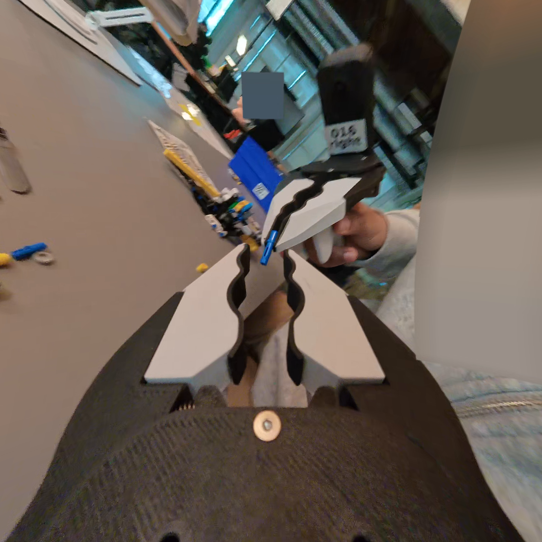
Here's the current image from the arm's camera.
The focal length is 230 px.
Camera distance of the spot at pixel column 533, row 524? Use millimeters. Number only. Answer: 105
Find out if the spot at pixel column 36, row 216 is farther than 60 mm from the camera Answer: Yes.
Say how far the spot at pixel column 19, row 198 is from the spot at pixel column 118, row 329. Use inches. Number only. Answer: 4.2
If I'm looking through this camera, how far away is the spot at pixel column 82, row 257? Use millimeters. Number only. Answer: 155
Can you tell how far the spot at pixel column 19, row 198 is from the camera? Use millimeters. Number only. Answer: 146
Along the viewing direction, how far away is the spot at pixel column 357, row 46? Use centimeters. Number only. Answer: 18.1
